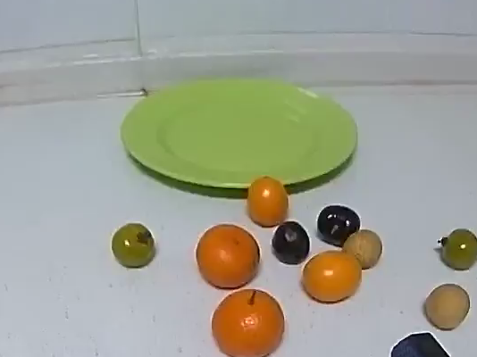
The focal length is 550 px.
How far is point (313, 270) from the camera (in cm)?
31.8
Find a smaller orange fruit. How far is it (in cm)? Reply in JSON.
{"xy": [246, 318], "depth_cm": 27.9}
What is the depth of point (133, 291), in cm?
34.6
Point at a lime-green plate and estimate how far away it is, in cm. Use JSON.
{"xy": [211, 133], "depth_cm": 51.4}
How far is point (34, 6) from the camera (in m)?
0.57
